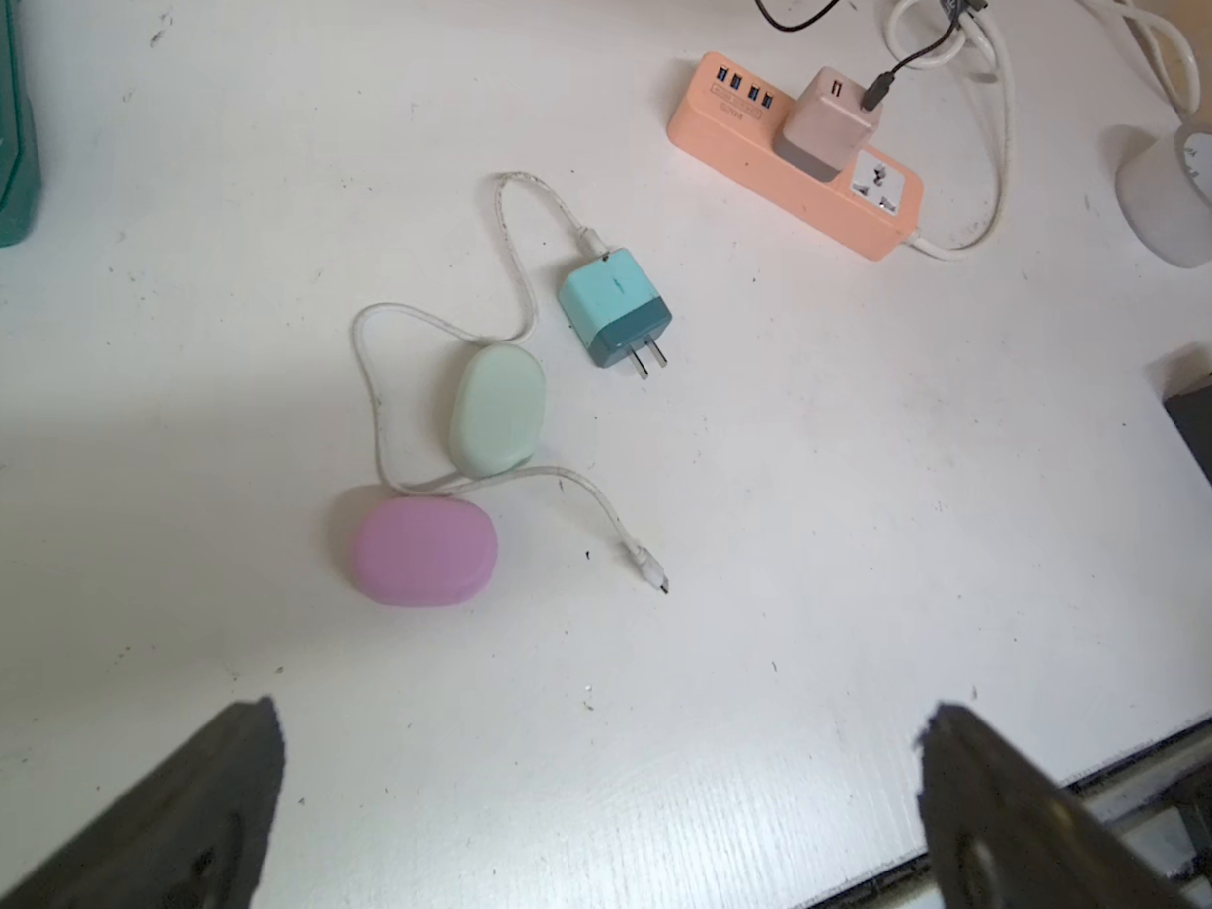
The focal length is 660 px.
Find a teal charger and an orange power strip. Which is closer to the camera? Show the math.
Teal charger: pixel (612, 302), depth ≈ 32.3 cm
Orange power strip: pixel (730, 113), depth ≈ 38.5 cm
Comparison: 32.3 < 38.5
Answer: teal charger
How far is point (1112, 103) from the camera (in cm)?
55.3
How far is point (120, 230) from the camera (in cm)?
29.6
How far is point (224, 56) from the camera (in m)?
0.340
